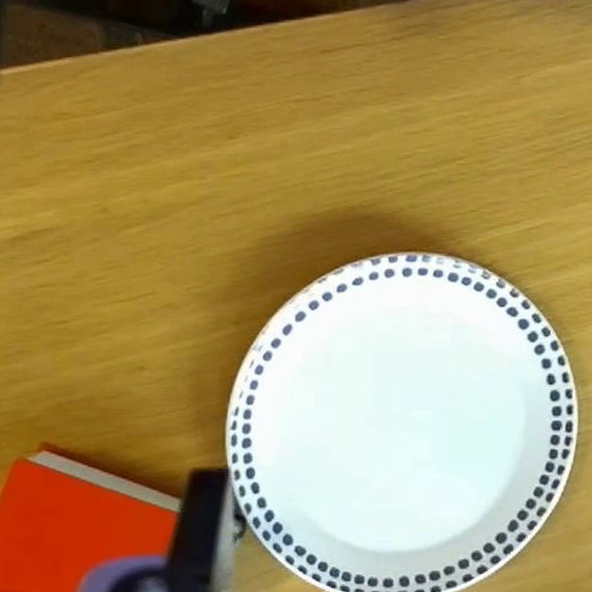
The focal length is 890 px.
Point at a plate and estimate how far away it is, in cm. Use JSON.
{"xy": [399, 426], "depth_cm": 66.5}
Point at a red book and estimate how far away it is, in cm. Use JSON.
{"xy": [77, 517], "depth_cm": 60.0}
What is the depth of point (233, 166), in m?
0.614
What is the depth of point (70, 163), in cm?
59.7
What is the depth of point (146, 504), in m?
0.607
